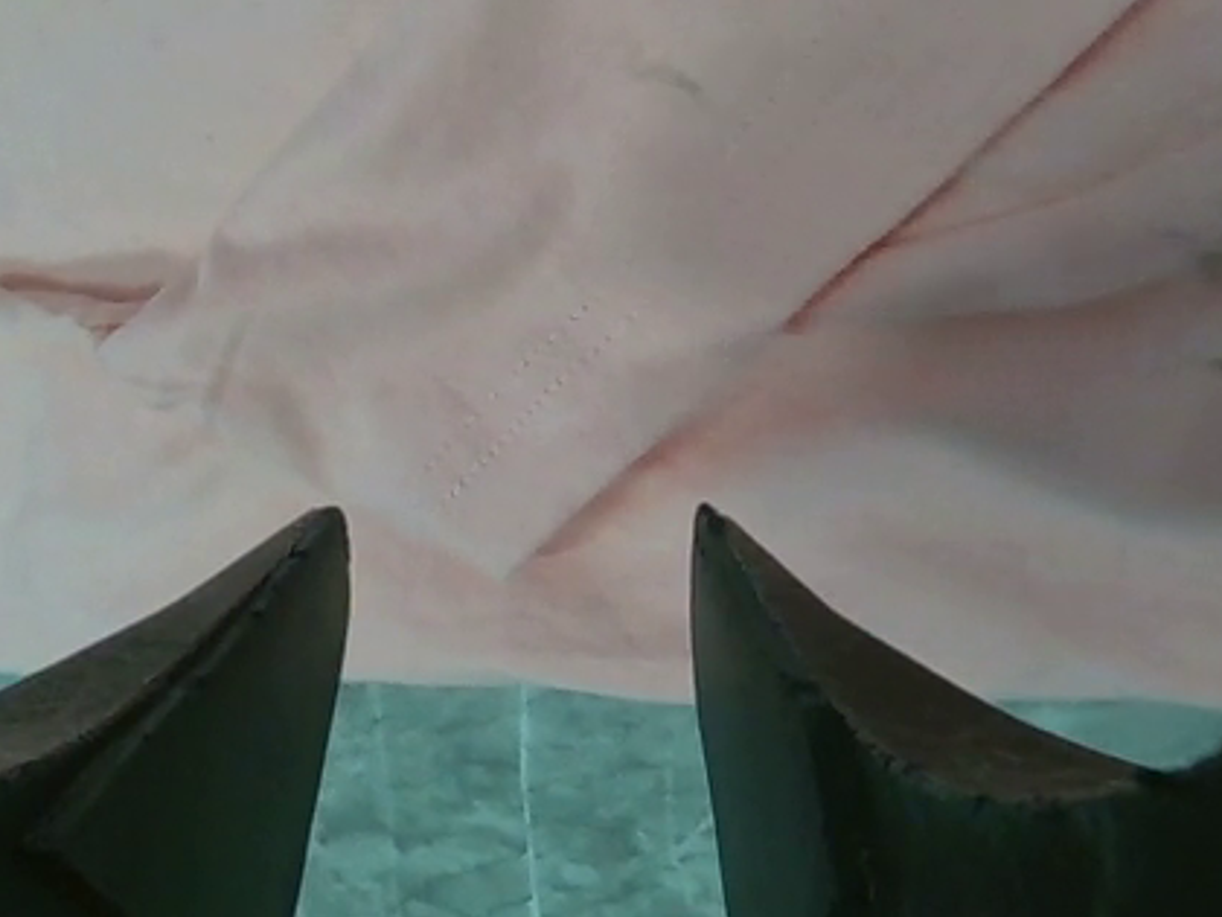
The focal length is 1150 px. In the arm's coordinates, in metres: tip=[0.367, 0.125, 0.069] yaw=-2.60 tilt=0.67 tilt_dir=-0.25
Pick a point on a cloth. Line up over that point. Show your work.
Cloth: at (717, 27)
Where the gripper would land: (691, 388)
Offset right in the picture ≈ 0.001 m
Offset up in the picture ≈ 0.059 m
Picture right, in the arm's axes = (cos(yaw), sin(yaw)) = (cos(-2.60), sin(-2.60)) = (-0.857, -0.516)
Picture up, in the arm's axes = (-sin(yaw), cos(yaw)) = (0.516, -0.857)
Move = offset right · picture right + offset up · picture up = 0.001 · (-0.857, -0.516) + 0.059 · (0.516, -0.857) = (0.030, -0.051) m
Target = tip + move = (0.367, 0.125) + (0.030, -0.051) = (0.397, 0.074) m
Distance to move = √(0.030² + (-0.051)²) = 0.059 m
Already lined up (within 0.02 m)? 0.059 ≥ 0.02, so no
